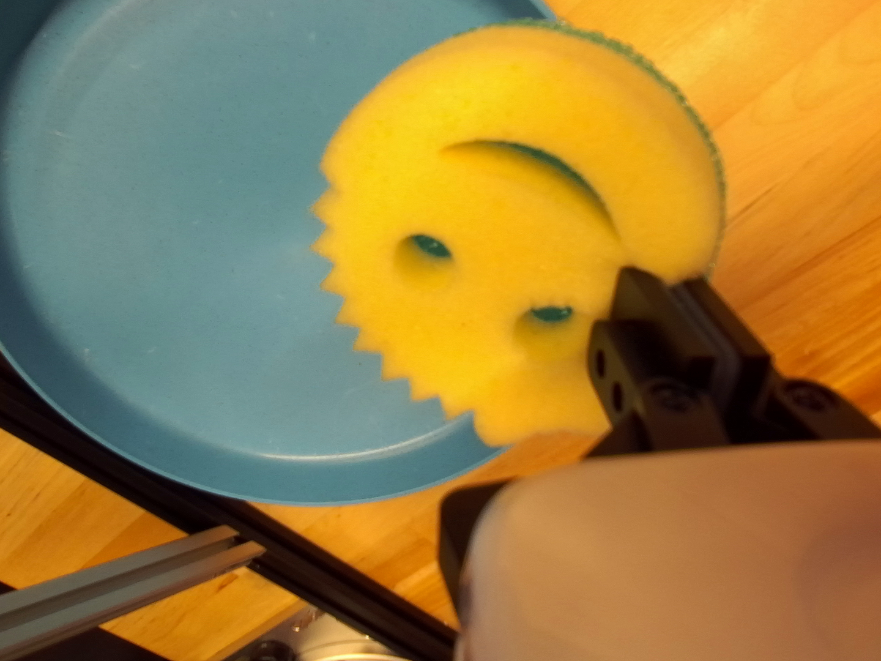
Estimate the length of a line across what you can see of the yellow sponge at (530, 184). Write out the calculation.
True span ≈ 9.1 cm
Edge pixels: (408, 380), (615, 50)
Apparent span = sqrt((615 - 408)^2 + (380 - 50)^2) = 390 px
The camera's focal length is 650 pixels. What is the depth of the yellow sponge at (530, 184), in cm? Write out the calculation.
Depth = focal length * true span / apparent span = 650 * 9.1 / 390 = 15.2 cm
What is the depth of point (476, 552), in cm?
7.4
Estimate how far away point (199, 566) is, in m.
0.297
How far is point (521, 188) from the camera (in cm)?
13.5
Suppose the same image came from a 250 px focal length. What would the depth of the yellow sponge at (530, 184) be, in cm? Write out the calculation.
Depth = focal length * true span / apparent span = 250 * 9.1 / 390 = 5.8 cm
